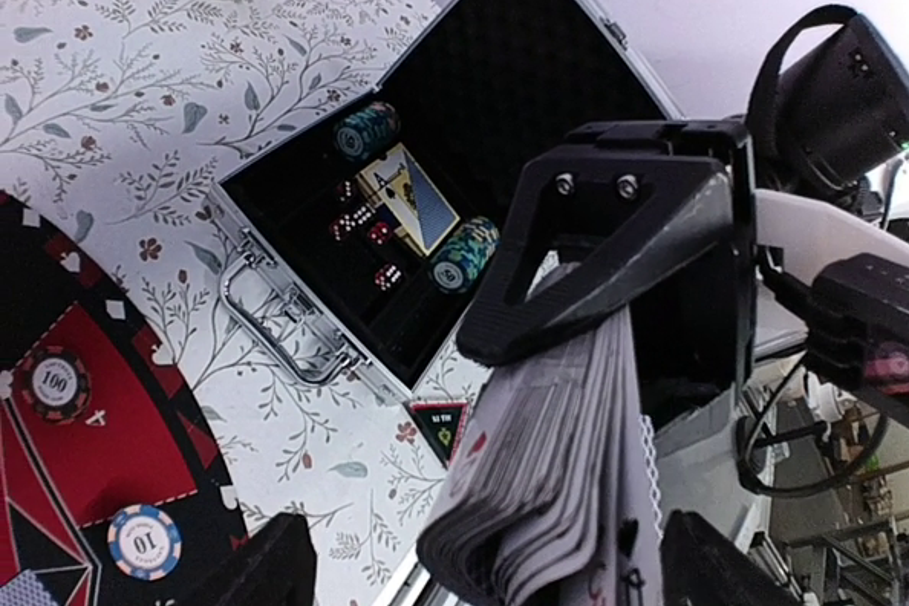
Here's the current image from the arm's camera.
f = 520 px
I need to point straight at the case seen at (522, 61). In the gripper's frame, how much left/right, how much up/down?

right: 2.8 centimetres; up: 7.4 centimetres

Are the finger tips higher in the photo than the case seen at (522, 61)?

no

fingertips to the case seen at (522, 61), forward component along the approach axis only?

36.6 centimetres

